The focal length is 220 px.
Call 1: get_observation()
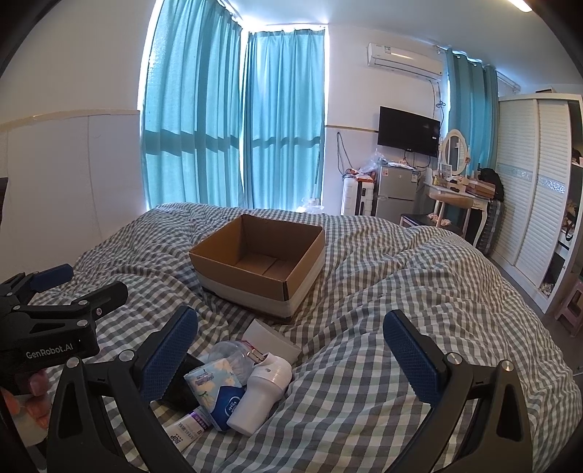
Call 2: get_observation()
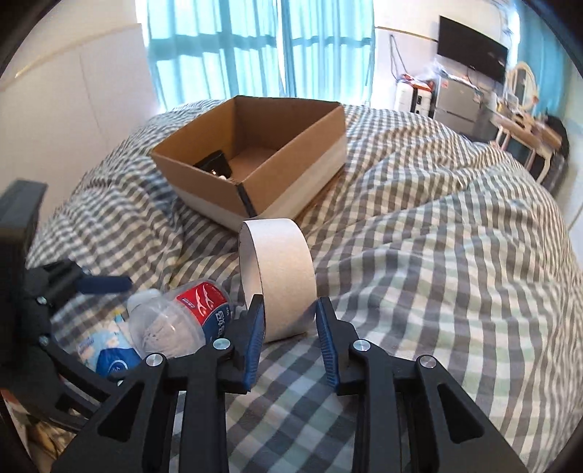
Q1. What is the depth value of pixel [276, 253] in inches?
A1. About 4.8 inches

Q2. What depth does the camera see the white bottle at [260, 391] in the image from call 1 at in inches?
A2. About 8.0 inches

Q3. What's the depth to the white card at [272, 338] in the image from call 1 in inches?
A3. About 10.8 inches

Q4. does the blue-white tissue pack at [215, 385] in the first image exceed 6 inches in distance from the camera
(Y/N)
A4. Y

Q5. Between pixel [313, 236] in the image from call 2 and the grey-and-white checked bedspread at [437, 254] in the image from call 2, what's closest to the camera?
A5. The grey-and-white checked bedspread at [437, 254] in the image from call 2

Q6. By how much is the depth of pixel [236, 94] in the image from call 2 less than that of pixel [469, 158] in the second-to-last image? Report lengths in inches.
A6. 20.7 inches

